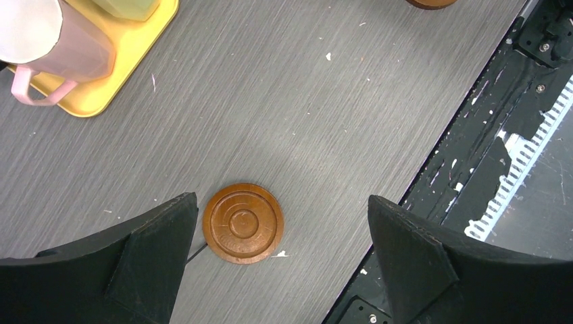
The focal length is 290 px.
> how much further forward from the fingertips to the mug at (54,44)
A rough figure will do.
Looks like 190 mm.
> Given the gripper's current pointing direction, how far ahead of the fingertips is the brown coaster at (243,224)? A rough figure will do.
110 mm in the pointing direction.
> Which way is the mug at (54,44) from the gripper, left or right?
Looks like left.
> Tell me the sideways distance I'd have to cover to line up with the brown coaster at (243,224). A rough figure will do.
From here, 55 mm left.
